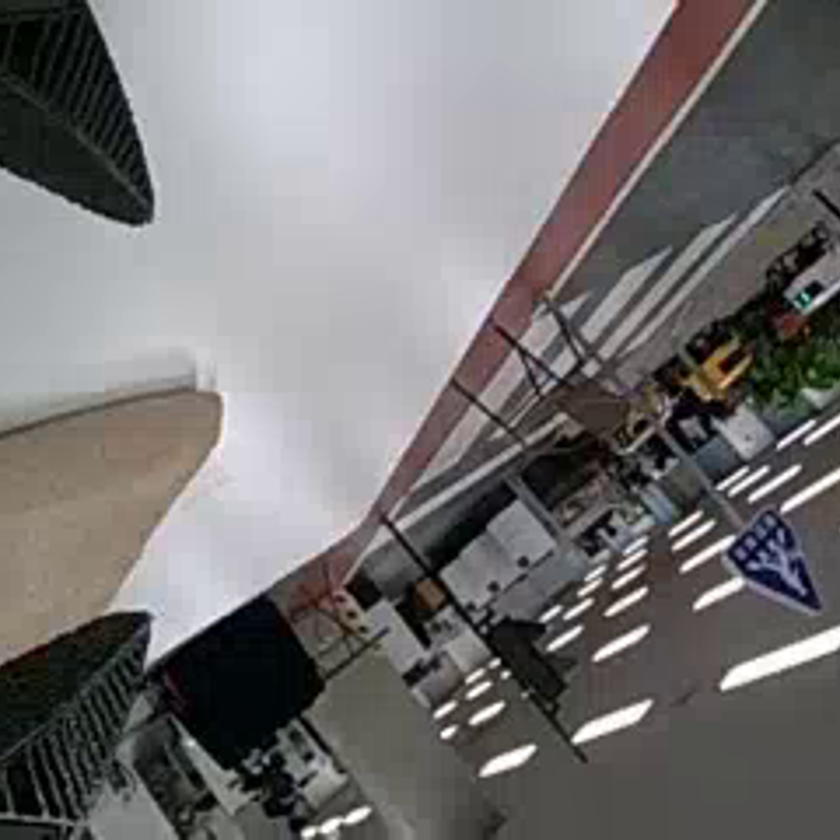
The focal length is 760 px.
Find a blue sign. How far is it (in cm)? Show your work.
Position in the image: (768, 554)
Edges: (746, 532), (820, 606)
Apparent span = sqrt((820 - 746)**2 + (606 - 532)**2) = 105 px
Actual span ~ 45.0 cm
Distance = focal length * actual span / apparent span = 760 * 45.0 / 105 = 325.7 cm
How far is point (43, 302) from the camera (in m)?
0.317
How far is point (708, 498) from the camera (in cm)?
934.5
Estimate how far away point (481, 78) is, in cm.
39.8
